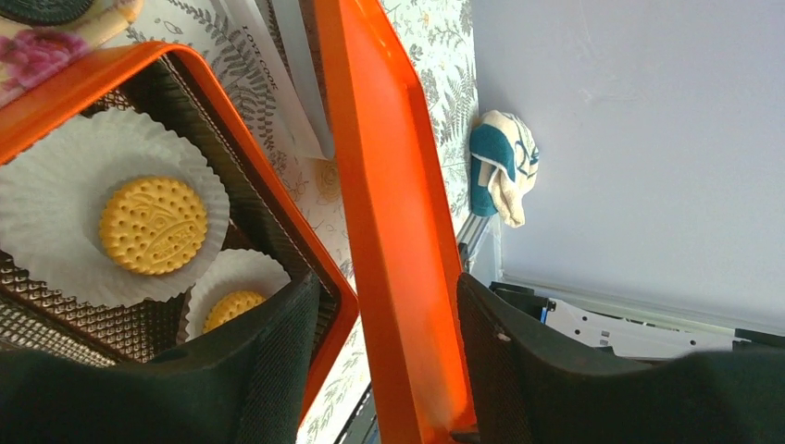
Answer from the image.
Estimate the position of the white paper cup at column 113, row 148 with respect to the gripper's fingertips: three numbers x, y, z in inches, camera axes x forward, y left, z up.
(1.0, 4.9, 2.1)
